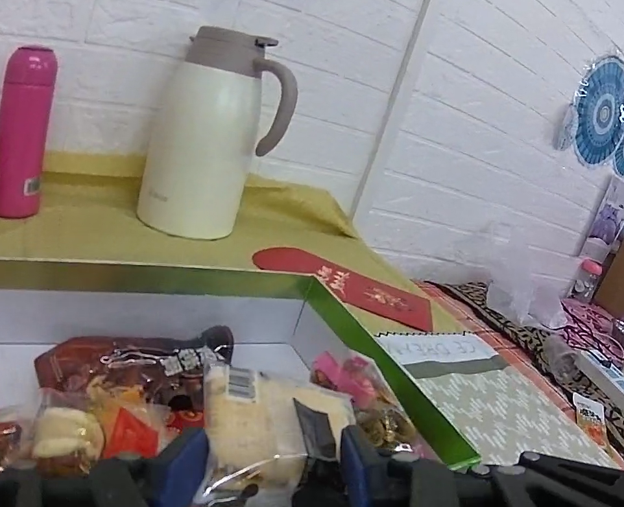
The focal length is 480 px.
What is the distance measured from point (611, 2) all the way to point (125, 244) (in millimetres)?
1220

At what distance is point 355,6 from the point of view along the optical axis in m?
0.68

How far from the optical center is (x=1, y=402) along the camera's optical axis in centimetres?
24.5

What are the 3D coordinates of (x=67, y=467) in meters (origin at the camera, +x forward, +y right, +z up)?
(0.160, -0.097, -0.082)

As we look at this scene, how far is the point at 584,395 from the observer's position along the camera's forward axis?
709 mm

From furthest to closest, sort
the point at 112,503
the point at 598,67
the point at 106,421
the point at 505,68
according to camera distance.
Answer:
the point at 598,67, the point at 505,68, the point at 106,421, the point at 112,503

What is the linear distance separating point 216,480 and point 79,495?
0.06m

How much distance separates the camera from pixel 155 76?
23.37 inches

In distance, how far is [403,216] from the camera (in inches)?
35.68

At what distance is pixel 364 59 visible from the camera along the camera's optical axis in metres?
0.73

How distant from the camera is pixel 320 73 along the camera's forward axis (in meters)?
0.71

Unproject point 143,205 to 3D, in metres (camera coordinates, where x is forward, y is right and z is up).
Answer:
(0.585, -0.211, 0.064)

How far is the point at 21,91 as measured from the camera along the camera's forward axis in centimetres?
44.2

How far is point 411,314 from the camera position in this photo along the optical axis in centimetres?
55.9

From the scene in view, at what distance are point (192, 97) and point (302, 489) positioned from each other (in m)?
0.49

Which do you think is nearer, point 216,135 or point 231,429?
point 231,429

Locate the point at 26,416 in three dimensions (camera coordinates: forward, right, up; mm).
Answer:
(182, -130, -70)

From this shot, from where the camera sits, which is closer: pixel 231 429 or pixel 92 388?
pixel 231 429

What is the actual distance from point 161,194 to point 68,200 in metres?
0.13

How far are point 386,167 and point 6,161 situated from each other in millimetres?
604

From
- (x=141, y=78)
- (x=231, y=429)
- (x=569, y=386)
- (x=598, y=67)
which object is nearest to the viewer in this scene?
(x=231, y=429)

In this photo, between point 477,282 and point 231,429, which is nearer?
point 231,429

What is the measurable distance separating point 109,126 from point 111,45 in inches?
4.37
